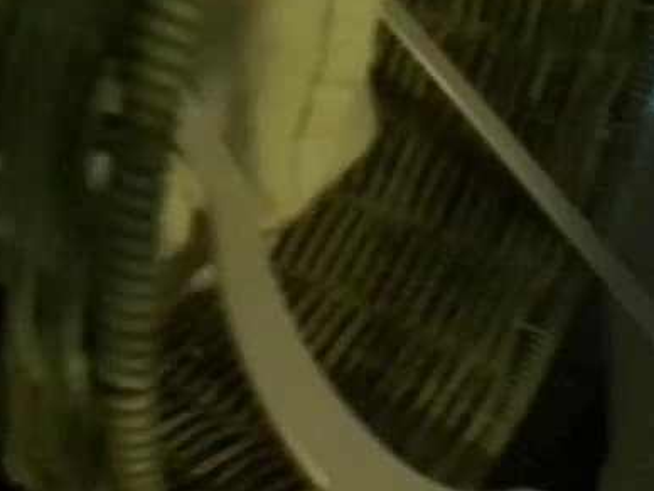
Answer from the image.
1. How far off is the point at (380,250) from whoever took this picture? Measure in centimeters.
38.3 centimeters
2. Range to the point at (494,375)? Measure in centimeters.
36.8 centimeters
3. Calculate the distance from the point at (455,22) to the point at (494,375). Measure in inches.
4.2 inches
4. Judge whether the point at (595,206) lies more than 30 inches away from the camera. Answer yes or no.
no
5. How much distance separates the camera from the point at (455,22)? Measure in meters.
0.389 meters
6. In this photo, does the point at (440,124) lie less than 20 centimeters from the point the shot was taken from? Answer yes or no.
no
